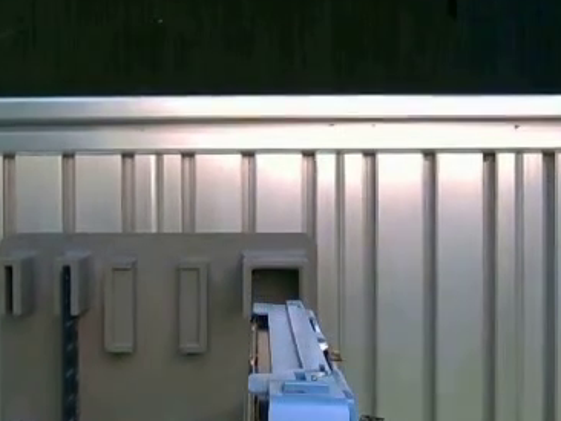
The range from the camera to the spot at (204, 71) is 119.5 centimeters.
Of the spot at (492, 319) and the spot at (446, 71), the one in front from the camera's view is the spot at (492, 319).
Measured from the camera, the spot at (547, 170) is 41.0 centimeters away.
